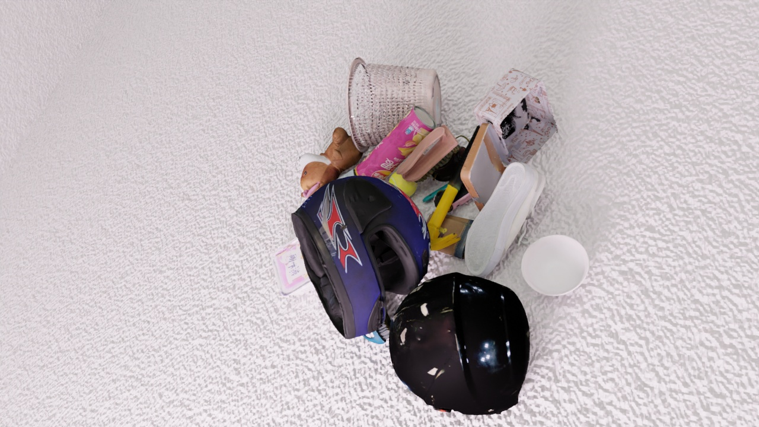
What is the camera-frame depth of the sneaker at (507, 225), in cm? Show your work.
Edge pixels: (533, 167), (469, 272)
Physical size across the line of sight: about 24.4 cm
Apparent size = sqrt((533 - 469)^2 + (272 - 167)^2) = 123 px
Focal length: about 540 px
Depth = focal length * physical size / apparent size = 540 * 24.4 / 123 = 107.1 cm
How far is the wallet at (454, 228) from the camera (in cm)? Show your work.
Edge pixels: (458, 217), (449, 255)
Physical size across the line of sight: about 8.4 cm
Apparent size = sqrt((458 - 449)^2 + (255 - 217)^2) = 39 px
Depth = focal length * physical size / apparent size = 540 * 8.4 / 39 = 116.3 cm
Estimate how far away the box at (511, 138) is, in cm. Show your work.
Edge pixels: (550, 104), (453, 206)
Physical size across the line of sight: about 28.7 cm
Apparent size = sqrt((550 - 453)^2 + (206 - 104)^2) = 141 px
Depth = focal length * physical size / apparent size = 540 * 28.7 / 141 = 109.9 cm
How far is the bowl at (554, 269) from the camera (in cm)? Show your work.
Edge pixels: (520, 265), (589, 265)
Physical size across the line of sight: about 12.5 cm
Apparent size = 589 - 520 = 69 px
Depth = focal length * physical size / apparent size = 540 * 12.5 / 69 = 97.8 cm
